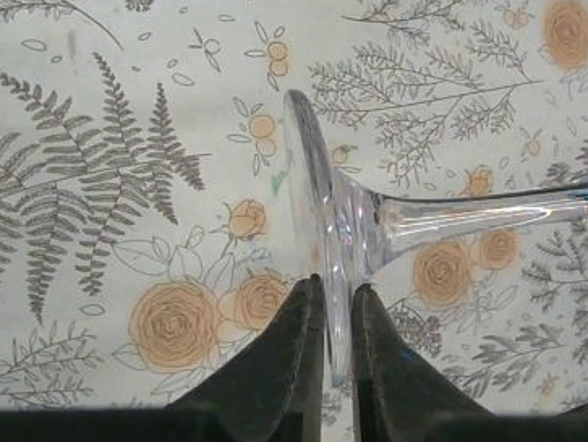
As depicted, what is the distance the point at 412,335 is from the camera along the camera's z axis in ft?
1.106

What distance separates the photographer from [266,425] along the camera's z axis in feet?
0.235

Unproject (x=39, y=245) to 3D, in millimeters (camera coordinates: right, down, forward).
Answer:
(-101, 10, 262)

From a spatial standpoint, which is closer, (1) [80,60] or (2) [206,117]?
(1) [80,60]

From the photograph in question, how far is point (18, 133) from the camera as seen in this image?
0.848 feet

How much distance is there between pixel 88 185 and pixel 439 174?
0.180 m

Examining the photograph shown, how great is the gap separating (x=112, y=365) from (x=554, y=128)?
0.928 ft

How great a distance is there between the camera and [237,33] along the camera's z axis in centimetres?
29.4

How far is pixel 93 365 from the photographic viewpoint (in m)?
0.271

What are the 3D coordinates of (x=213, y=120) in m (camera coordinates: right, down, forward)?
(-0.036, -0.045, 0.290)

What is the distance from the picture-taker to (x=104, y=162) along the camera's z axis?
0.272m

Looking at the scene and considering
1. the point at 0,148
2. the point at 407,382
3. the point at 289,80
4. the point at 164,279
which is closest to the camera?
the point at 407,382

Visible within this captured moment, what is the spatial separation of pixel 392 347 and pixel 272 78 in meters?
0.219

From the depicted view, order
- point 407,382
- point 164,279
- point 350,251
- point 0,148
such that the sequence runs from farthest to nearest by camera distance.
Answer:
point 164,279, point 0,148, point 350,251, point 407,382

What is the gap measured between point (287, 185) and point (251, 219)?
0.024m

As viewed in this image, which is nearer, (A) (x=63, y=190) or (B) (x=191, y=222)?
(A) (x=63, y=190)

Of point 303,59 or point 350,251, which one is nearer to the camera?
point 350,251

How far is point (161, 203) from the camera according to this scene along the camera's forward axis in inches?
11.10

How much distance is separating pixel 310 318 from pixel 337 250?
28mm

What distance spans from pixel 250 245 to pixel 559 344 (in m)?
0.213

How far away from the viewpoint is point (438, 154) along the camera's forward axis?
0.341 metres

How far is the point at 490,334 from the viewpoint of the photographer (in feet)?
1.179

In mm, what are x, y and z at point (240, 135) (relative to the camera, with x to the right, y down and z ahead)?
(-24, -39, 296)
